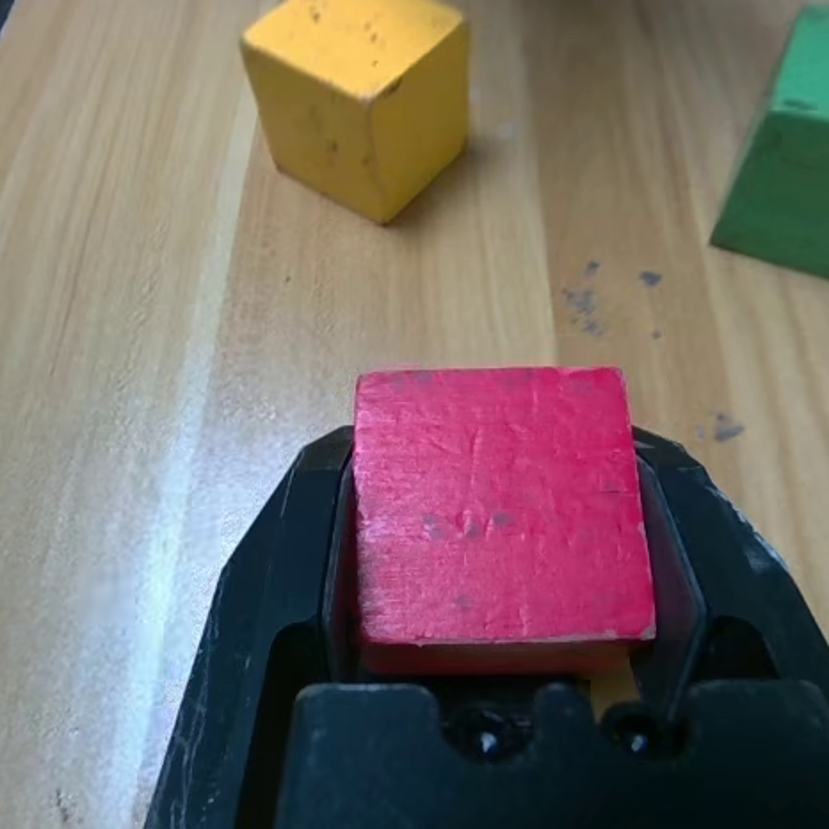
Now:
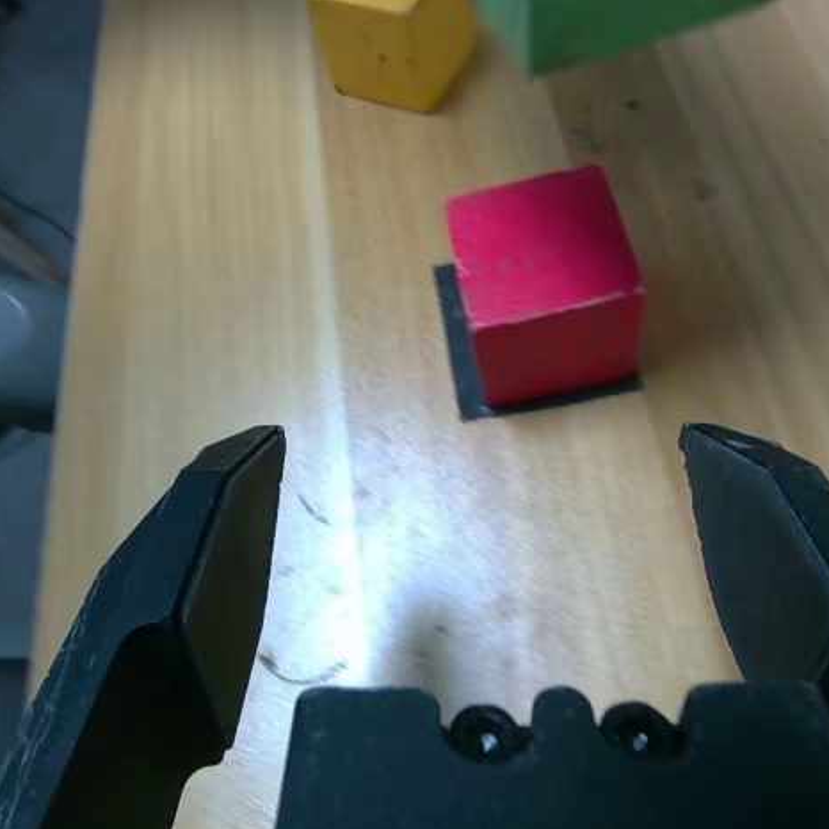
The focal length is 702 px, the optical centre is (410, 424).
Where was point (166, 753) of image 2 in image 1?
on the gripper
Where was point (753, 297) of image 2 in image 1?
hidden
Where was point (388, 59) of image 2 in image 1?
[341, 148]
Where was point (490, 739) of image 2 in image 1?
on the gripper
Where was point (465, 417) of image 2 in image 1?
hidden
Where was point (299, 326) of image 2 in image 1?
[132, 503]
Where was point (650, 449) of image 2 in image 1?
hidden
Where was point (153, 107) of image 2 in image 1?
[39, 131]
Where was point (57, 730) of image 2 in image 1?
on the gripper
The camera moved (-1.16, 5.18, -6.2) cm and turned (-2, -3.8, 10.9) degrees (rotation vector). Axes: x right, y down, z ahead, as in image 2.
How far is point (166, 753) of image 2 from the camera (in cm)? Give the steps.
Match in image 1: it moves with the camera, so can't triangulate
Depth ≈ 8.3 cm
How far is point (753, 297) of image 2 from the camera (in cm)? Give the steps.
Match in image 1: hidden, so can't triangulate
Depth ≈ 19.0 cm
